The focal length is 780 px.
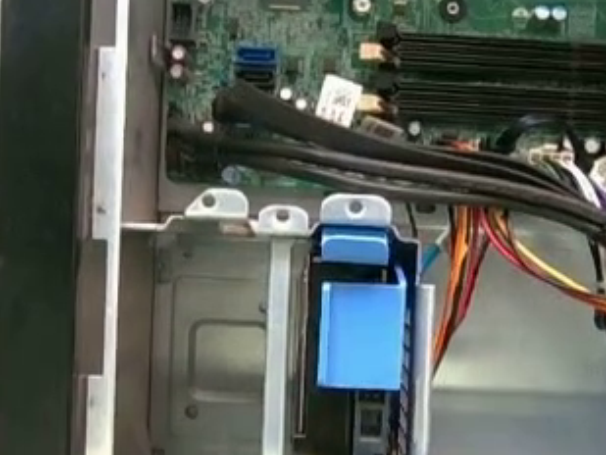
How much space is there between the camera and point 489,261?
34.9 centimetres

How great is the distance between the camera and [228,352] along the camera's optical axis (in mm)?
347

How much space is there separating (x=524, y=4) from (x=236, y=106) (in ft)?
0.46

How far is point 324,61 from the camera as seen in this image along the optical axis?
0.33 m

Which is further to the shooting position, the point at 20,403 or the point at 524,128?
the point at 524,128

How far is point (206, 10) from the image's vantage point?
1.097ft

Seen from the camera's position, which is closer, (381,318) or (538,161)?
(381,318)

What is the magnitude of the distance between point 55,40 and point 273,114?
3.98 inches

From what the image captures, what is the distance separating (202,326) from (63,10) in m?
0.19

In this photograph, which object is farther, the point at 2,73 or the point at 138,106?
the point at 138,106

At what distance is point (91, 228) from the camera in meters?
0.18

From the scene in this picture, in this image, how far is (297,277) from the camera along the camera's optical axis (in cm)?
19.9

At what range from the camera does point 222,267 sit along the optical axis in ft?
1.14

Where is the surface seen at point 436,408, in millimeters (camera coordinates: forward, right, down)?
(347, 61, 83)

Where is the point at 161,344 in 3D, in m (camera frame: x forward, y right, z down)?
(0.347, -0.062, 0.052)

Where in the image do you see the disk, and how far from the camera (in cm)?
(361, 334), 19.2 cm

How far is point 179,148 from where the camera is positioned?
0.33 m

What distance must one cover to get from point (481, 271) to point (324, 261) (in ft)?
0.57
